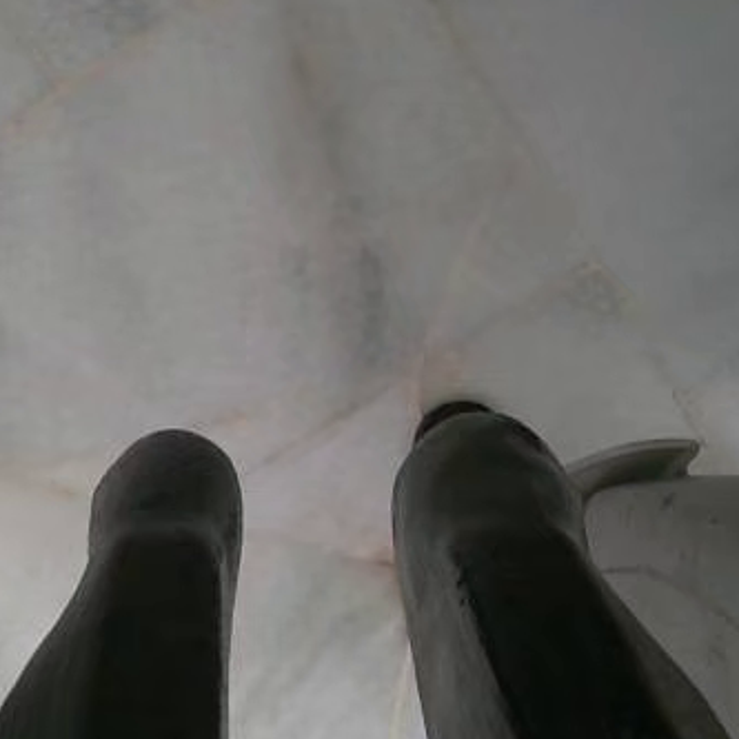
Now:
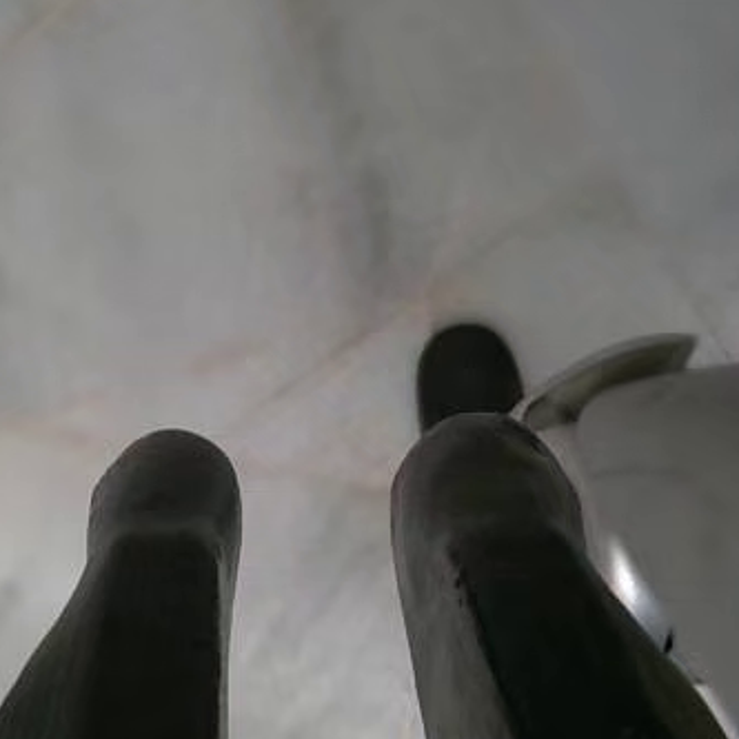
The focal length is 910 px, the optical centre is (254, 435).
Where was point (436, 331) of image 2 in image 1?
[426, 407]
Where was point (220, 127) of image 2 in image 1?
[225, 200]
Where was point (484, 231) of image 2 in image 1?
[476, 314]
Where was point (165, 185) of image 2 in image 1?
[168, 252]
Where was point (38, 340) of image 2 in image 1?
[33, 396]
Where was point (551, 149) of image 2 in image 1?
[542, 239]
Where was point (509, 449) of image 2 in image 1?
on the gripper
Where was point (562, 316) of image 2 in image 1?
[548, 398]
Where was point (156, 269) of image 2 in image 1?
[155, 333]
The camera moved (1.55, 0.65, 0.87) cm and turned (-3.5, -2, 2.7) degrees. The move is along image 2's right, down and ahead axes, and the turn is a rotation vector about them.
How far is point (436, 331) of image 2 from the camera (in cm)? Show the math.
Same point in image 1: (426, 407)
Lens distortion: small
With the camera's turn undone = (426, 407) rotated by (3.5, 2, -2.7) degrees = (457, 342)
Disparity in x = 457 - 436 = 21 px
Pixels from centre = 457 - 254 = 203 px
Depth = (focal length × move right - pixels from centre × move ahead) / disparity = (910 × 1.55 - 203 × 0.87) / 21 = (1410.5 - 176.61) / 21 = 1233.89 / 21 = 58.8 cm
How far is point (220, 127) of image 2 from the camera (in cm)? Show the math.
Same point in image 1: (225, 200)
Lens distortion: small
With the camera's turn undone = (225, 200) rotated by (3.5, 2, -2.7) degrees = (244, 141)
Disparity in x = 244 - 220 = 24 px
Pixels from centre = 244 - 254 = -10 px
Depth = (focal length × move right - pixels from centre × move ahead) / disparity = (910 × 1.55 - (-10) × 0.87) / 24 = (1410.5 - (-8.7)) / 24 = 1419.2 / 24 = 59.1 cm
